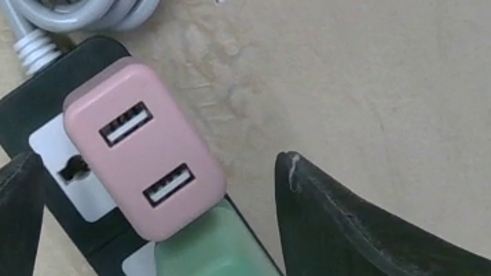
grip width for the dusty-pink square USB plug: 25mm
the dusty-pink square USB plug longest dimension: 42mm
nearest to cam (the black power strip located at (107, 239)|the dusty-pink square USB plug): the dusty-pink square USB plug
